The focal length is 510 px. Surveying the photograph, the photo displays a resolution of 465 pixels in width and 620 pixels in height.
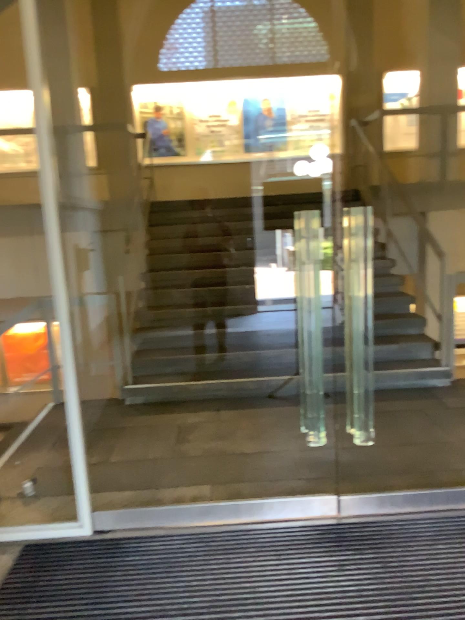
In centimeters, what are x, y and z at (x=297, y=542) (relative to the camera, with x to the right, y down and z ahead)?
(31, 113, 241)

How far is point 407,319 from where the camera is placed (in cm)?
479

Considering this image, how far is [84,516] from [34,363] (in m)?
2.13

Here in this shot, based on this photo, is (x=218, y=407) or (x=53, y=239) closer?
(x=53, y=239)

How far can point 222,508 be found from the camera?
101 inches

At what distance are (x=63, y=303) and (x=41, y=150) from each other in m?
0.68

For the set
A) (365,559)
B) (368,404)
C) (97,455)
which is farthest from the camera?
(368,404)

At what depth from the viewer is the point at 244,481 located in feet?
9.59

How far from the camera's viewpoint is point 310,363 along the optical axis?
8.22 feet

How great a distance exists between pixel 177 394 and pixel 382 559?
2351 mm

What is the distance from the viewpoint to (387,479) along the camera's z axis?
2.87 metres

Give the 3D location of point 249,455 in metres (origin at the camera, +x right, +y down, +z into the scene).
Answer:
(0.12, 0.99, 3.31)

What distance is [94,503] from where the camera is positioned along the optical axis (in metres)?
2.67

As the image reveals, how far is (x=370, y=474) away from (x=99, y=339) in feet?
8.35

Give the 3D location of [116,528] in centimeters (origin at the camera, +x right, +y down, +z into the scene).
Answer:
(-57, 110, 250)

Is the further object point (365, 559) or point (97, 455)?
point (97, 455)

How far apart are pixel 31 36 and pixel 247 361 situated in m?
3.15

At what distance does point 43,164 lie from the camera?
2.26 metres

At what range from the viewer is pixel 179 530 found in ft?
8.23

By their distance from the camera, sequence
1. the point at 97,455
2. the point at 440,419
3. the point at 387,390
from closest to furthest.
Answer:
the point at 97,455 → the point at 440,419 → the point at 387,390

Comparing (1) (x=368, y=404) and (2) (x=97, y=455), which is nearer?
(2) (x=97, y=455)

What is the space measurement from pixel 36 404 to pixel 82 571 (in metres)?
2.24

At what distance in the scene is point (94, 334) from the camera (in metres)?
4.41
